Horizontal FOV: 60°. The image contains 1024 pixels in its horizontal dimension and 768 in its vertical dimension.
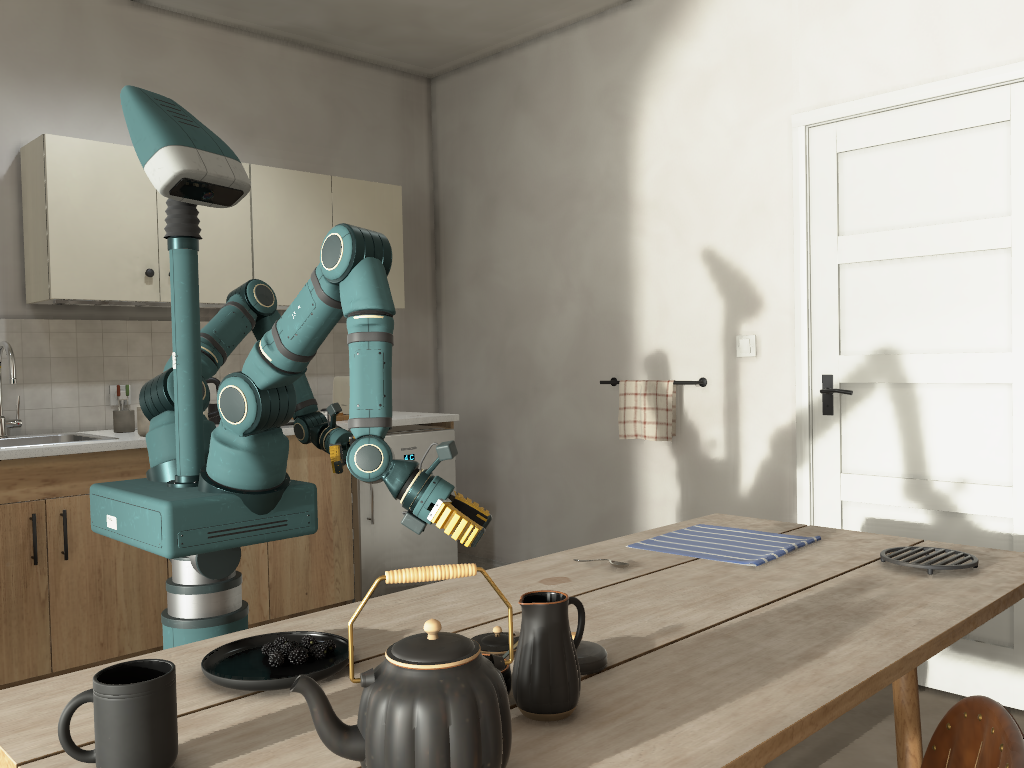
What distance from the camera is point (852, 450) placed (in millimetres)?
3196

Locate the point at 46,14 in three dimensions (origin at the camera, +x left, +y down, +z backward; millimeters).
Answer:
(1831, -1454, -3472)

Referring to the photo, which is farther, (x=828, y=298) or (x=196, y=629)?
(x=828, y=298)

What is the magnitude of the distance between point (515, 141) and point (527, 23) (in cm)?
55.3

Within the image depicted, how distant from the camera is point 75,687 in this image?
120.6 cm

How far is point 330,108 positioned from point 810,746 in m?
3.50

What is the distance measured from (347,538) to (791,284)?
81.76 inches

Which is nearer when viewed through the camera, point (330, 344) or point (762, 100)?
point (762, 100)

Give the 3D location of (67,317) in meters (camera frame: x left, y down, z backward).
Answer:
(1.779, -0.266, -3.531)

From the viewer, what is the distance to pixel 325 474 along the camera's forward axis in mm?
3672

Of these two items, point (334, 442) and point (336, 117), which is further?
point (336, 117)

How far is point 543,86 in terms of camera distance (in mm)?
4208

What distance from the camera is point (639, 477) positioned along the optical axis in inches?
152.73

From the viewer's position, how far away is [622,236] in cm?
389.8

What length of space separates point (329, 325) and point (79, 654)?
215.8cm

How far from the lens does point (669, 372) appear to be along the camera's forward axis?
374.3 centimetres

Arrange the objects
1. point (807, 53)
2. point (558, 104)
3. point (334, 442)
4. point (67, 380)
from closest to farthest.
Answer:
point (334, 442)
point (807, 53)
point (67, 380)
point (558, 104)

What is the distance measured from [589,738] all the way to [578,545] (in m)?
3.17

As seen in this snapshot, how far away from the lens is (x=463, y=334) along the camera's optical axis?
4692 millimetres

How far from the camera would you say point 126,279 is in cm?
339.5

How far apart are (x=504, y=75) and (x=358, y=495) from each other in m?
2.20

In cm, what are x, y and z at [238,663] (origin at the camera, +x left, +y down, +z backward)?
(39.3, 40.2, -127.0)

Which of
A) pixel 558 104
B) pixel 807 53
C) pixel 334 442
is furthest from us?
pixel 558 104
